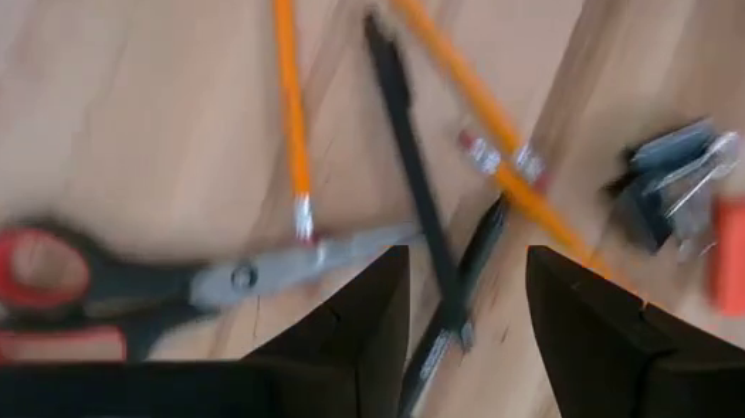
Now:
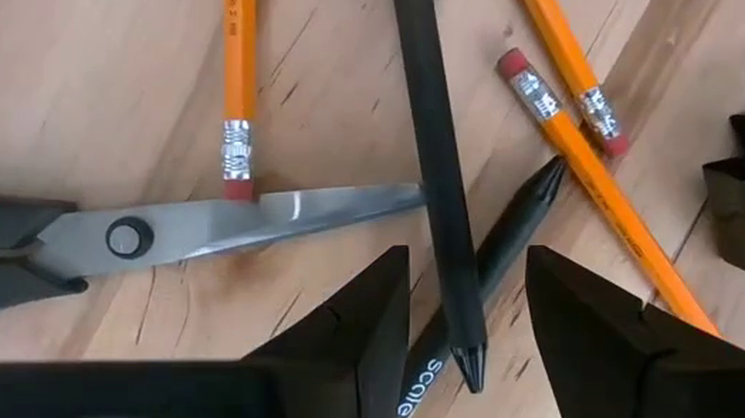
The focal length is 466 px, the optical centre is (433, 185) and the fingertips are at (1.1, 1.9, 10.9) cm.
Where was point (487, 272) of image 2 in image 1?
[466, 274]
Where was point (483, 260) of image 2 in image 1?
[463, 266]
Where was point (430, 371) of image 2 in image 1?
[438, 346]
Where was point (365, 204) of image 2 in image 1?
[383, 238]
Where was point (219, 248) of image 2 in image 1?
[297, 278]
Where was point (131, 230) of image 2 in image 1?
[244, 273]
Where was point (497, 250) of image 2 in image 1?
[472, 258]
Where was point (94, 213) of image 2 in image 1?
[220, 264]
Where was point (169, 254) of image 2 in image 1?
[267, 285]
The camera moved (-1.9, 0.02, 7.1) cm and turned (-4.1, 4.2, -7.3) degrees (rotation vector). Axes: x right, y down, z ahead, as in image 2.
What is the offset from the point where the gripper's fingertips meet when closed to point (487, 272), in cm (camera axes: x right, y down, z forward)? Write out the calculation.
Same point in image 1: (466, 274)
Lens distortion: small
Corrected for the turn = (466, 274) rotated by (4.1, -4.2, 7.3) degrees = (422, 241)
Parallax in x = 422 - 487 = -65 px
Pixels from centre = 422 - 433 = -11 px
Depth = (focal length * move right - pixels from centre * move ahead) / parallax = (466 * (-1.9) - (-11) * 7.1) / (-65) = (-885.4 - (-78.1)) / (-65) = -807.3 / (-65) = 12.4 cm
Right of the camera = (x - centre x) * depth / focal length = (487 - 433) * 12.4 / 466 = 1.4 cm
Down from the camera = (y - centre y) * depth / focal length = (272 - 185) * 12.4 / 466 = 2.3 cm
Offset = (right, down, depth) - fingertips = (1.4, 2.3, 12.4) - (1.1, 1.9, 10.9) = (0.3, 0.4, 1.5) cm
If I closed now, would that point be between the fingertips? maybe
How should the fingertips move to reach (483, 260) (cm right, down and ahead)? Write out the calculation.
Same point in image 1: (463, 266)
Lens distortion: small
Corrected for the turn = (463, 266) rotated by (4.1, -4.2, 7.3) degrees = (420, 233)
Parallax in x = 420 - 483 = -63 px
Pixels from centre = 420 - 433 = -13 px
Depth = (focal length * move right - pixels from centre * move ahead) / parallax = (466 * (-1.9) - (-13) * 7.1) / (-63) = (-885.4 - (-92.3)) / (-63) = -793.1 / (-63) = 12.6 cm
Right of the camera = (x - centre x) * depth / focal length = (483 - 433) * 12.6 / 466 = 1.4 cm
Down from the camera = (y - centre y) * depth / focal length = (260 - 185) * 12.6 / 466 = 2.0 cm
Offset = (right, down, depth) - fingertips = (1.4, 2.0, 12.6) - (1.1, 1.9, 10.9) = (0.3, 0.1, 1.7) cm
If I closed now, would that point be between the fingertips? no
